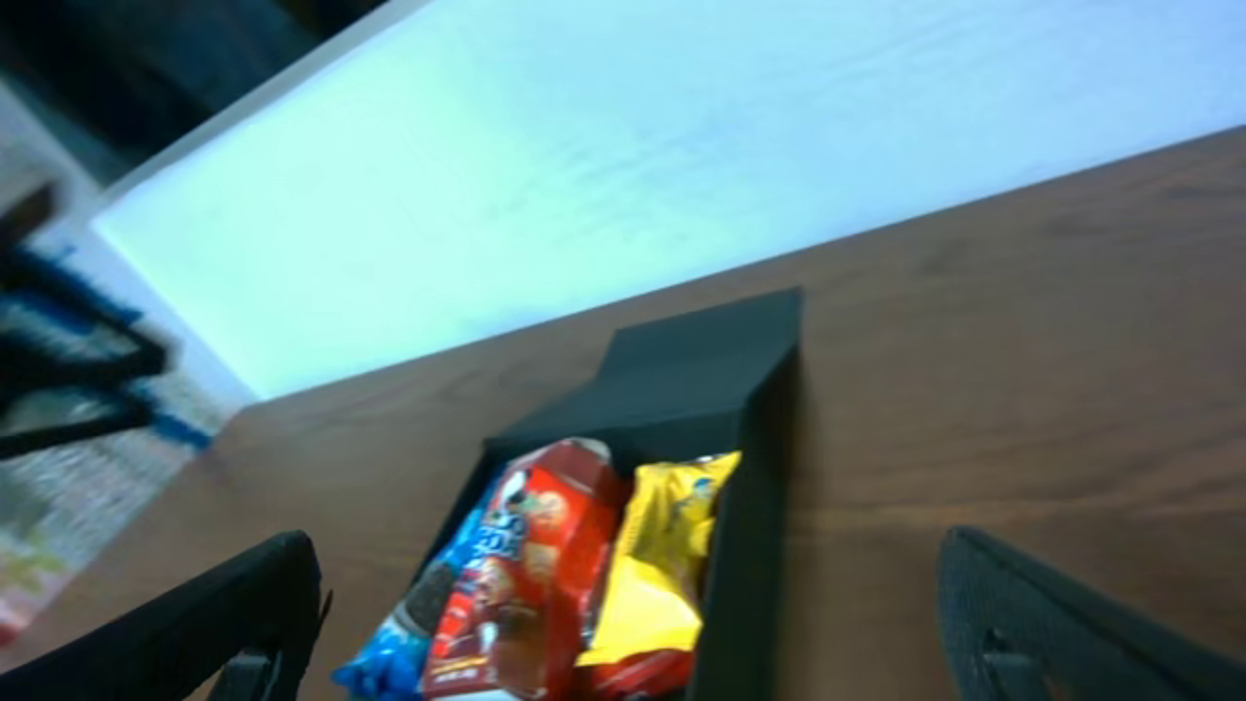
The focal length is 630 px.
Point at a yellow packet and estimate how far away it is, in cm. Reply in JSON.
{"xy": [651, 612], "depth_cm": 27.1}
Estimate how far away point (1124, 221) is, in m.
0.45
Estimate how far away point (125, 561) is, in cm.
79.0
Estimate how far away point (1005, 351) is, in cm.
41.0
